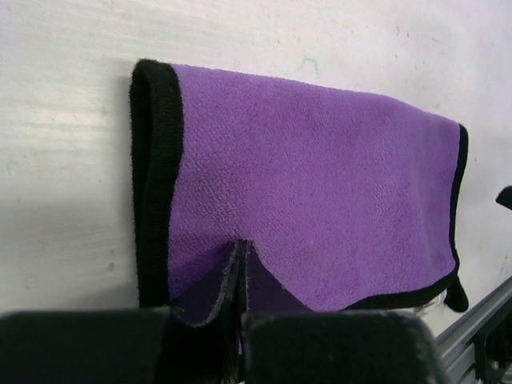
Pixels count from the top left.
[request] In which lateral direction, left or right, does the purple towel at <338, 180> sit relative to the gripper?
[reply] It's right for the purple towel at <338, 180>.
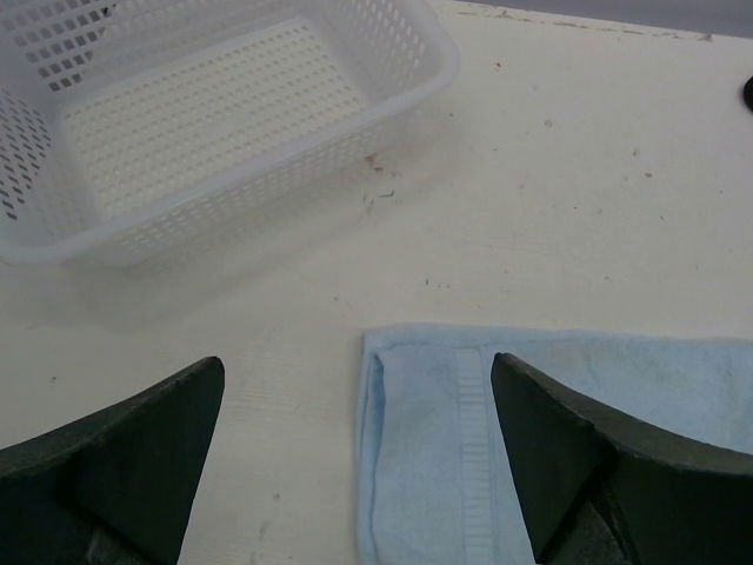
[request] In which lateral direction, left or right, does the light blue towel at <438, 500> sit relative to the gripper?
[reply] It's right for the light blue towel at <438, 500>.
